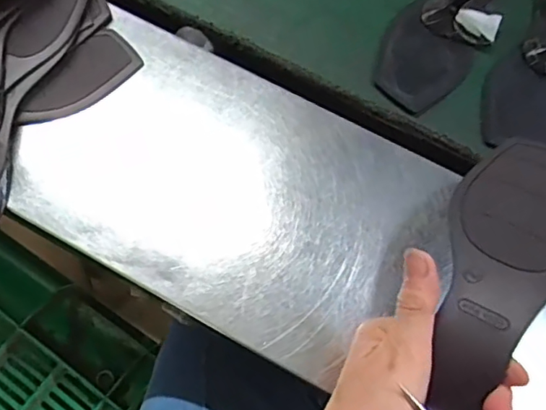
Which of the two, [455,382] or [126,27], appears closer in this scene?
[455,382]

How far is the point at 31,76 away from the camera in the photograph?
41.6cm

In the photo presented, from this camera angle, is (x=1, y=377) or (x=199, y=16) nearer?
(x=199, y=16)

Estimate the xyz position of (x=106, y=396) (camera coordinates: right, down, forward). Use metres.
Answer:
(-0.170, 0.196, 0.534)

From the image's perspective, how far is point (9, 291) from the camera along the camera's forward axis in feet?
2.06

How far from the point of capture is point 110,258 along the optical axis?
1.227 feet

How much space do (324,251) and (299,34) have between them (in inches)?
8.32

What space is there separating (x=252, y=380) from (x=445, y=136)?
10.50 inches

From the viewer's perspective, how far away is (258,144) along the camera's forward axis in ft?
1.39

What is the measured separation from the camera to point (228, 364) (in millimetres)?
459

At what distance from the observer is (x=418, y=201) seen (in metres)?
0.41

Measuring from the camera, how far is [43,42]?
42.3cm

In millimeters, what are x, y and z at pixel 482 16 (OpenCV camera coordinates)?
(191, -172, 509)

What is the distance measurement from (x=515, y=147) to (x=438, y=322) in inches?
5.56

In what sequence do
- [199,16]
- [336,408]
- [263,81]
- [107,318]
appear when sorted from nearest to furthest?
[336,408] → [263,81] → [199,16] → [107,318]

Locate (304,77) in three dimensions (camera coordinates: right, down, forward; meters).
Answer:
(0.027, -0.112, 0.478)

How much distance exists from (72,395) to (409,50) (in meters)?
0.48

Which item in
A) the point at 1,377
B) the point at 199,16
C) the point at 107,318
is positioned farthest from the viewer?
the point at 107,318

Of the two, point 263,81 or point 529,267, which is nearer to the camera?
point 529,267

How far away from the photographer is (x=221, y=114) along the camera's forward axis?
17.16 inches

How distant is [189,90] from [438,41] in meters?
0.23

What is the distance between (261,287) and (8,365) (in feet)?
1.14

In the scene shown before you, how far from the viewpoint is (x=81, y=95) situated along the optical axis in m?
0.43
